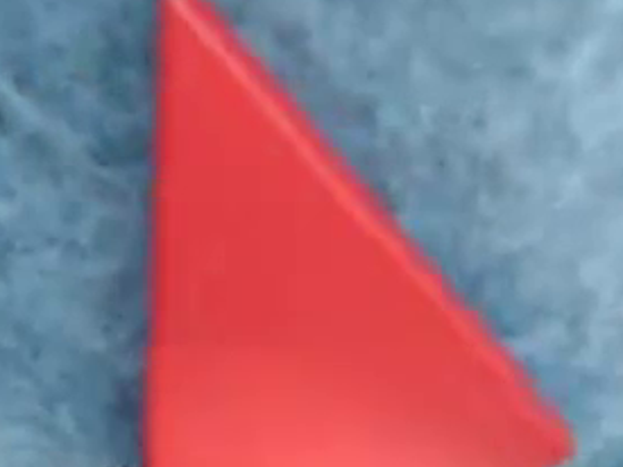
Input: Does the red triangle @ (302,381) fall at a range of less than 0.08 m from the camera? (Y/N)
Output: N.
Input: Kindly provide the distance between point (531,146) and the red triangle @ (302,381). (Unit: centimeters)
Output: 3.4 cm.
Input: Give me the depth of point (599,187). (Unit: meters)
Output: 0.110 m.
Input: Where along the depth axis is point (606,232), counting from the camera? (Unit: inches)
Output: 4.4 in.
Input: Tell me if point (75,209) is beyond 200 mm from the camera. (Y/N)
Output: N.
